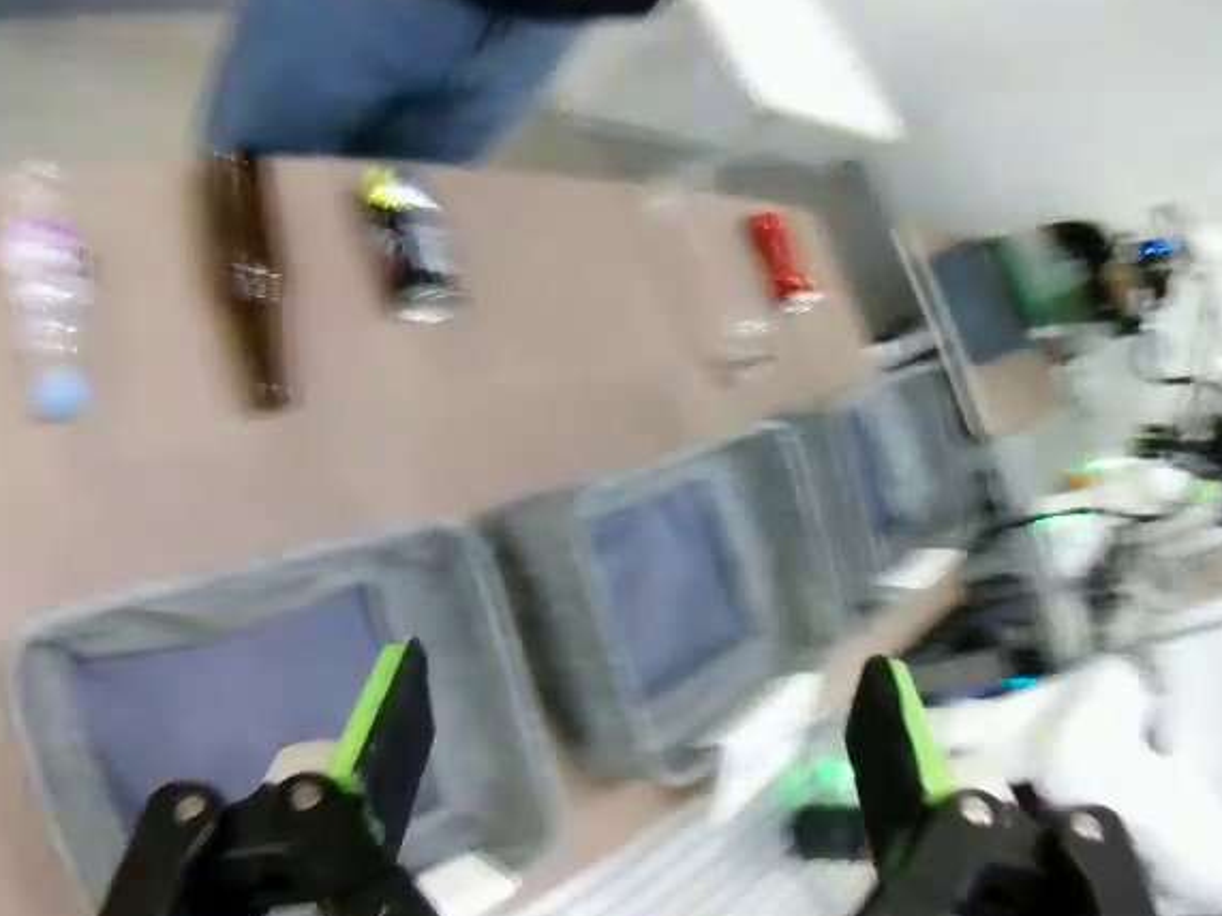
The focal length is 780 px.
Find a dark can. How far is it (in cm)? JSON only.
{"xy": [407, 223], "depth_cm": 56.7}
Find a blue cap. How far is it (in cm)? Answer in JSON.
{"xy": [60, 394], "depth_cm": 40.5}
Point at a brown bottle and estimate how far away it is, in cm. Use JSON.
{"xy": [245, 266], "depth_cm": 47.4}
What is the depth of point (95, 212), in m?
0.453
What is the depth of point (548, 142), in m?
2.018
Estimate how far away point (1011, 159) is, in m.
2.611
